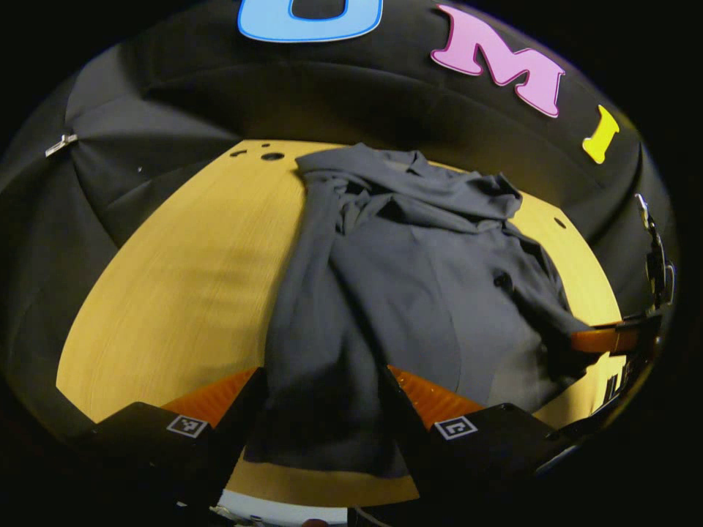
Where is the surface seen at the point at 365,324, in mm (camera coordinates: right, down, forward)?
(13, 60, 198)

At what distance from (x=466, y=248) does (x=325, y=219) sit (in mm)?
189

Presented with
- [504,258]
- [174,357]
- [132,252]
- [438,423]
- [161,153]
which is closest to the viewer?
[438,423]

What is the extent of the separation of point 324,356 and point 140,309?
199 mm

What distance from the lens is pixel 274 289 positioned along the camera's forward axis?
0.708ft

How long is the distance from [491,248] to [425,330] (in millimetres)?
191

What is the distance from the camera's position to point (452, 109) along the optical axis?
387 millimetres

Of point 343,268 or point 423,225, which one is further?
point 423,225

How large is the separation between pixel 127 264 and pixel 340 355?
0.953ft

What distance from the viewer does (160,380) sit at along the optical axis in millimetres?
126

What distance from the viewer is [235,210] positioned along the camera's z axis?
11.60 inches

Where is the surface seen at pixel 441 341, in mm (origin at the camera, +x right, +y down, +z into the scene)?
(84, 79, 193)

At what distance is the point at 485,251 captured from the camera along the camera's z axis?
11.43 inches

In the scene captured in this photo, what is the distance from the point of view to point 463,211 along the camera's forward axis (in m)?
0.306

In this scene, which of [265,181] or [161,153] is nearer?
[265,181]

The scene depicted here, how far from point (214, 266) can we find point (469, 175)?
49.4cm

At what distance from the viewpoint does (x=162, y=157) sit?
1.428ft

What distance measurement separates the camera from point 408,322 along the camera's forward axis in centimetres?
20.2

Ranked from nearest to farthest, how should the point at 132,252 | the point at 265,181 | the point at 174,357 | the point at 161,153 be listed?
the point at 174,357
the point at 132,252
the point at 265,181
the point at 161,153

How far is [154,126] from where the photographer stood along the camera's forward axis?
349 millimetres

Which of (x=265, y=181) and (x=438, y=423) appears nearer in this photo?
(x=438, y=423)

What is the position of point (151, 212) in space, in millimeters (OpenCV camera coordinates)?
(-598, -184, 502)

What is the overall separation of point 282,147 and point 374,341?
542 mm
